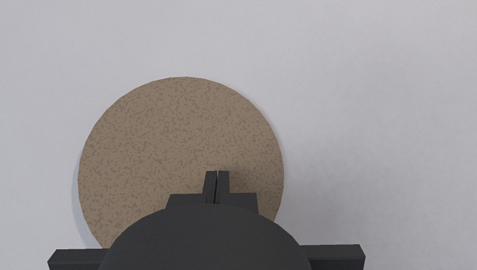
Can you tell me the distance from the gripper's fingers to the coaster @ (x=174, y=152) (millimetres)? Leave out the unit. 27
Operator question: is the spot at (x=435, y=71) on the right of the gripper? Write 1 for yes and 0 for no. 1
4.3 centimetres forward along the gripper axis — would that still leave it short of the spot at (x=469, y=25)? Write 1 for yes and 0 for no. 1
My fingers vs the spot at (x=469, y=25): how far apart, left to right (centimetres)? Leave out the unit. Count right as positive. 16.5
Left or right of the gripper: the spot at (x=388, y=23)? right
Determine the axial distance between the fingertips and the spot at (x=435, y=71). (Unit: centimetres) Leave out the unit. 6.7
